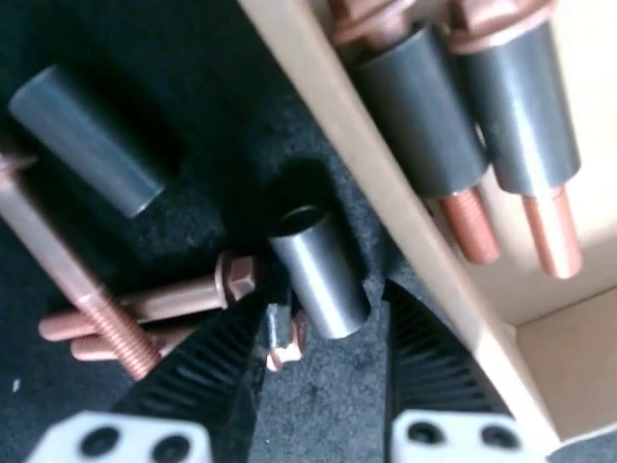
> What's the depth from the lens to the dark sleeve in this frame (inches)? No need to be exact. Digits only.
5
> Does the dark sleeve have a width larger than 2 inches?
No
